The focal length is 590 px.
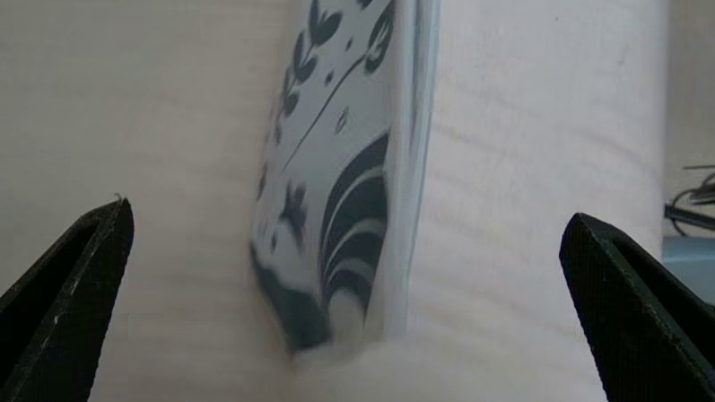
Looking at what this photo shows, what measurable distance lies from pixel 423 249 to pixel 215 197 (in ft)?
0.224

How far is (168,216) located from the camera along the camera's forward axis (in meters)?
0.181

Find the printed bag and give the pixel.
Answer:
(345, 179)

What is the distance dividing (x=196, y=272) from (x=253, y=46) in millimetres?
85

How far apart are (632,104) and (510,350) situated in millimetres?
102

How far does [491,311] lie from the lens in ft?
0.600

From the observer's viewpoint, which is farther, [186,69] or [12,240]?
[186,69]

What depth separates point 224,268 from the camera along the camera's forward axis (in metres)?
0.177

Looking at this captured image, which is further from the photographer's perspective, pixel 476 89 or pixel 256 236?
pixel 476 89

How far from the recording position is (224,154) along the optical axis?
192mm

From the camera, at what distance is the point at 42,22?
0.664ft

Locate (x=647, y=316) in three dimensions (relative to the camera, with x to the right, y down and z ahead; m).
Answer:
(0.044, 0.018, 0.094)

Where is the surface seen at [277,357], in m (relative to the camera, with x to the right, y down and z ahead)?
(-0.024, 0.046, 0.168)

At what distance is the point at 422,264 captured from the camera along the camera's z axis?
0.609 ft

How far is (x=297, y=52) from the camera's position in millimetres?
208

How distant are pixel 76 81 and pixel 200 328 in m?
0.097

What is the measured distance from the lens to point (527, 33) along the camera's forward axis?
0.740 ft
